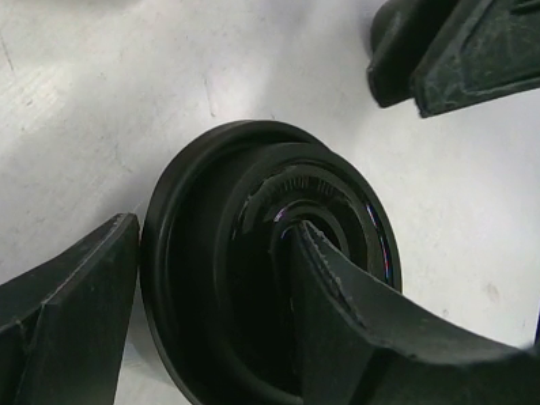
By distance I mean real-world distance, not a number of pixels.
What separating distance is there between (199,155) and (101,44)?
125 mm

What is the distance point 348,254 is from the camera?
0.537 ft

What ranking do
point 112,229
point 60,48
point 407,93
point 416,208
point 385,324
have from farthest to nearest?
point 416,208 → point 60,48 → point 407,93 → point 112,229 → point 385,324

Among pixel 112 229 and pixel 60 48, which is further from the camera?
pixel 60 48

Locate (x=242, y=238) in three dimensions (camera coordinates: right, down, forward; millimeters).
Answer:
(-7, 9, 130)

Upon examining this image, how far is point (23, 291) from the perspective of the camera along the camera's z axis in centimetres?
8.9

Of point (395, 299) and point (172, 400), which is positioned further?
point (172, 400)

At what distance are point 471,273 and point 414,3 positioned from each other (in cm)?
24.5

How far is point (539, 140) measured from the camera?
47.0 cm

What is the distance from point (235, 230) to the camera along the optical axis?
129mm

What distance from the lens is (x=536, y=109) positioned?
0.479m

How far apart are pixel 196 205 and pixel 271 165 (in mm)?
22

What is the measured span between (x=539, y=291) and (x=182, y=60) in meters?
0.327

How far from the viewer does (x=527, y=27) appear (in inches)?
5.80

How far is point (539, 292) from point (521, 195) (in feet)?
0.247

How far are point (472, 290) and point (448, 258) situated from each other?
0.101 feet

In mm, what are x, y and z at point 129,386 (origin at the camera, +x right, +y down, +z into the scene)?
(-57, 74, 216)

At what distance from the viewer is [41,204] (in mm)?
207

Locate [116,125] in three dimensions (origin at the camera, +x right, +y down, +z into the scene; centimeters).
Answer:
(-6.9, -3.4, 23.3)

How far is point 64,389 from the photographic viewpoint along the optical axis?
0.288 feet

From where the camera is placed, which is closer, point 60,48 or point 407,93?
point 407,93

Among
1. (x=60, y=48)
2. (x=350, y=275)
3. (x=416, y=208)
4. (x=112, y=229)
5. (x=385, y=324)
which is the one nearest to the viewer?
(x=385, y=324)

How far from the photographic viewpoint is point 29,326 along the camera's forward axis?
7.5 centimetres
